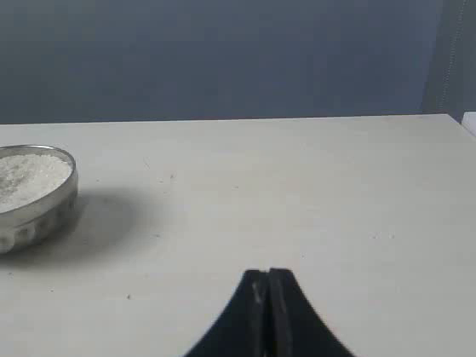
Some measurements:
Should the TCP slide left or right to align with the bowl at (25, 225)?

From the hand's current position, the bowl at (25, 225) is to the left.

Along the approach axis, how far is the bowl at (25, 225) ahead of the jaws?

Measured along the approach axis, the fingertips are short of the bowl at (25, 225) by 233mm.

